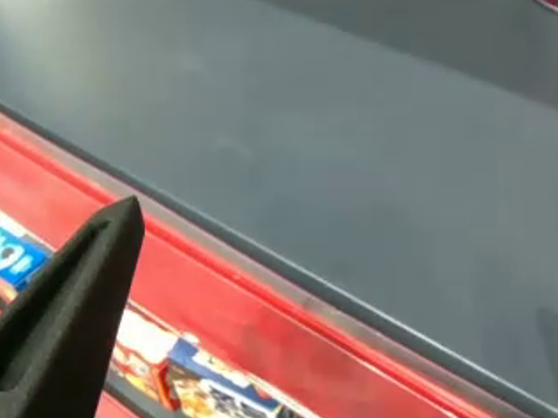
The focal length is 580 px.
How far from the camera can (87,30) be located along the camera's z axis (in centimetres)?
32.8

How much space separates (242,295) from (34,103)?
0.487ft

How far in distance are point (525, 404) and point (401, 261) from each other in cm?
6.8

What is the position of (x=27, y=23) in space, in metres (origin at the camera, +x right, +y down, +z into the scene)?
(-0.138, -0.102, 0.334)

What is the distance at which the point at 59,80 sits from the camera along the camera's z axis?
0.301 meters

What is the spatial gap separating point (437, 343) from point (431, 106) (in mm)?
129

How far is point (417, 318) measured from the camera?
0.679ft

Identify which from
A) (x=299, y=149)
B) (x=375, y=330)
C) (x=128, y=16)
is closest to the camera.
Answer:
(x=375, y=330)

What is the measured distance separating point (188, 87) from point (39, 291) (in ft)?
0.694

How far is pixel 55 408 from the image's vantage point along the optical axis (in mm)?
85

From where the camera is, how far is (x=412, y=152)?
0.856 ft

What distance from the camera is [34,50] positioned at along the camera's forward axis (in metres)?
0.318

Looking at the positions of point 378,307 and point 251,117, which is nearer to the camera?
point 378,307

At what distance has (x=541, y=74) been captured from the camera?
29.8 centimetres

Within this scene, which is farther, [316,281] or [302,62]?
[302,62]

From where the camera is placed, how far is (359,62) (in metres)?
0.304

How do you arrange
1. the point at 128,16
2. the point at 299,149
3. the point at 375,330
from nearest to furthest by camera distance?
1. the point at 375,330
2. the point at 299,149
3. the point at 128,16

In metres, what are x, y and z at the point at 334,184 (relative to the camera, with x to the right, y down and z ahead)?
(0.024, -0.011, 0.250)

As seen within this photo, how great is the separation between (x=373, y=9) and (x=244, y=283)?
194mm

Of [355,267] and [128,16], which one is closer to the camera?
[355,267]

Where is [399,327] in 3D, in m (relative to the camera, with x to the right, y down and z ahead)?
(0.044, 0.043, 0.205)

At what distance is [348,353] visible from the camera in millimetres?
206

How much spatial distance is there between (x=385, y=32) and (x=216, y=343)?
7.66 inches
